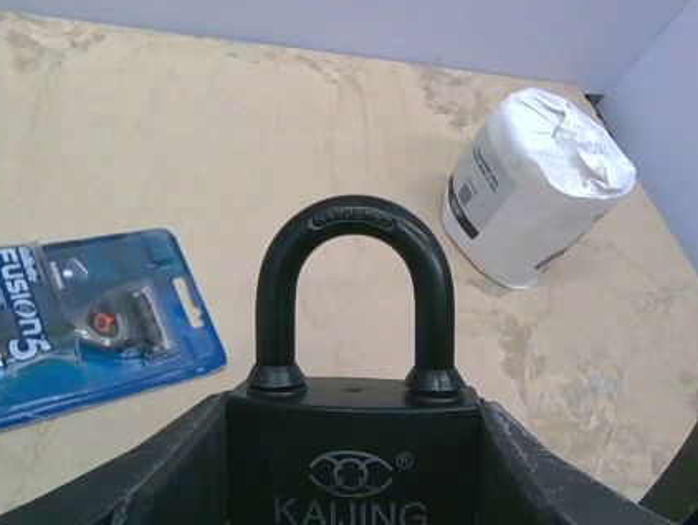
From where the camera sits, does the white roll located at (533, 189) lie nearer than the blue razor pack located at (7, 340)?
No.
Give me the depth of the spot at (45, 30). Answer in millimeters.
483 mm.
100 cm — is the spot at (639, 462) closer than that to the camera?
Yes.
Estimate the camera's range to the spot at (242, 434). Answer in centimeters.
12.7 cm.
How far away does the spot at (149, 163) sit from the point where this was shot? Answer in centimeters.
45.0 cm.
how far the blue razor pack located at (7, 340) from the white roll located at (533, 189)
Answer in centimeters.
33.3 cm.
